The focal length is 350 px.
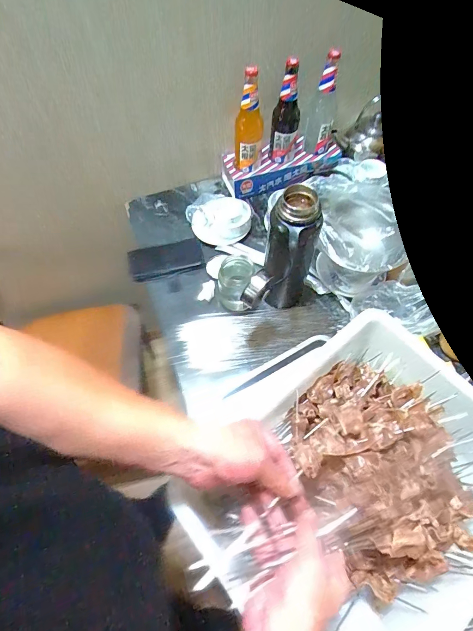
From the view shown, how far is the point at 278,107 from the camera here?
756 millimetres

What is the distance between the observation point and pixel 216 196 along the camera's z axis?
835 mm

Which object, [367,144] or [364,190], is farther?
[367,144]

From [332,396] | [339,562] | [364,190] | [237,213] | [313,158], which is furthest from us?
[313,158]

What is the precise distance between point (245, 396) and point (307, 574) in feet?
1.16

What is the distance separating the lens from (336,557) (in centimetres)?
36.7

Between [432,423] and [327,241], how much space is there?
0.35 m

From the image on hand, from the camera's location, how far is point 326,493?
47.3 cm

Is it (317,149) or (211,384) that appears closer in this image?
(211,384)

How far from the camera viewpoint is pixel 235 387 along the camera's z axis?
26.31 inches

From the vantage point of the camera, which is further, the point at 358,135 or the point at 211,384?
the point at 358,135

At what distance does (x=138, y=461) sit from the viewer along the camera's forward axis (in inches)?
13.72

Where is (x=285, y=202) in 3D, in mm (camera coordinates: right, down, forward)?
(74, -170, 529)

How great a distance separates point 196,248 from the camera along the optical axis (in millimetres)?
804

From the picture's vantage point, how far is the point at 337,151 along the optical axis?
0.87 meters

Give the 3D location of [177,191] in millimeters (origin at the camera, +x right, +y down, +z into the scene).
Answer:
(-151, -317, 894)

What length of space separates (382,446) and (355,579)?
165 mm

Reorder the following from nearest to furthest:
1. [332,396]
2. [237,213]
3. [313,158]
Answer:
1. [332,396]
2. [237,213]
3. [313,158]

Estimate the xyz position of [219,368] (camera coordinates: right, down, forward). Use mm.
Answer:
(-33, 105, 690)

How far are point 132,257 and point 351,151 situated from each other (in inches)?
24.12

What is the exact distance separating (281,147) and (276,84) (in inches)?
5.50

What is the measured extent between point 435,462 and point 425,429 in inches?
1.53

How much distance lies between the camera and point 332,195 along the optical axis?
637 mm
